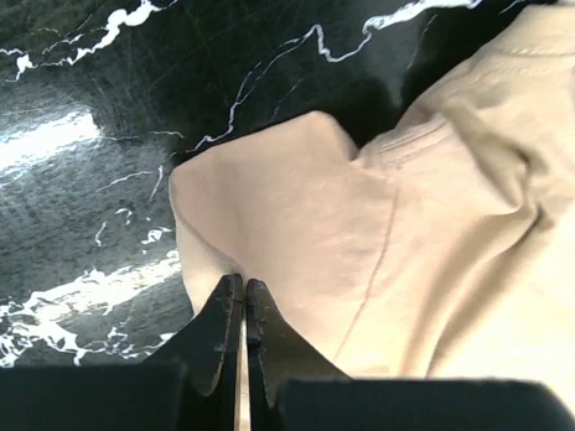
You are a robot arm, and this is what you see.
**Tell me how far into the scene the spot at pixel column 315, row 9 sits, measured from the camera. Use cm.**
Approximately 19.1 centimeters.

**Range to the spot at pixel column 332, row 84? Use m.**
The spot at pixel column 332, row 84 sits about 0.209 meters away.

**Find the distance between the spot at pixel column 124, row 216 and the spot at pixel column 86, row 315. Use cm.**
I'd say 5.8 centimeters.

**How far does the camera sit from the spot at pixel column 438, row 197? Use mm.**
The depth is 221 millimeters.

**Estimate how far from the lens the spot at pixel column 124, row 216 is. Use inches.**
Depth: 8.2 inches.

